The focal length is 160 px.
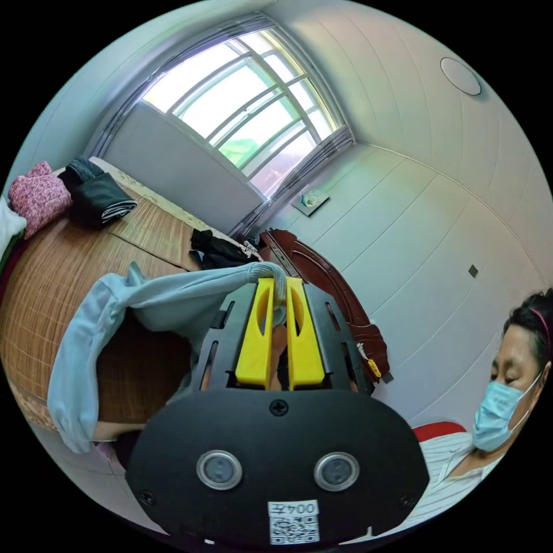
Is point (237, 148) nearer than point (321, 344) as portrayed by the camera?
No

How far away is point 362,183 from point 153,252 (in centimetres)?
233.8

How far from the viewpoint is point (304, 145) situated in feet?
6.32

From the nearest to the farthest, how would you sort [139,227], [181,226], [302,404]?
[302,404] < [139,227] < [181,226]

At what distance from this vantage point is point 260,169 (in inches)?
79.16

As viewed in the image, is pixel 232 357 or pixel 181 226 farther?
pixel 181 226

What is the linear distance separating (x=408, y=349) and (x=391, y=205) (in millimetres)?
1510

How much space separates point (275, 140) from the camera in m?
1.77

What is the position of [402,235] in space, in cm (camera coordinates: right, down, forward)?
(124.5, -47.0, 132.8)

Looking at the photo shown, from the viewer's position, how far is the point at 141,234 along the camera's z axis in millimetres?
682

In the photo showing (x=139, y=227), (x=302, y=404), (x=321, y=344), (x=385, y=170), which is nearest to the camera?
(x=302, y=404)

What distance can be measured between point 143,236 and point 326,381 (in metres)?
1.04

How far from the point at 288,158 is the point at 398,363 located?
2.90m

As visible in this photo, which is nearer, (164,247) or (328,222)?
(164,247)

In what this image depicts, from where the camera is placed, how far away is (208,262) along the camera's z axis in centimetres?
95.4

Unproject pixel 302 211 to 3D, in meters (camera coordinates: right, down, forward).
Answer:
(0.321, -1.001, 2.163)

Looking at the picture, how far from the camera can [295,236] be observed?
2.11m

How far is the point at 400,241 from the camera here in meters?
1.33

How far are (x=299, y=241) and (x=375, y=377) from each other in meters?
1.73

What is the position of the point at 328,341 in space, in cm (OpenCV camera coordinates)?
(2.3, 2.9, 7.4)

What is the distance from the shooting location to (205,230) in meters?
1.23

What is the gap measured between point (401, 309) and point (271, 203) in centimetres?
222.5

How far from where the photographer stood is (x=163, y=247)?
0.79 m
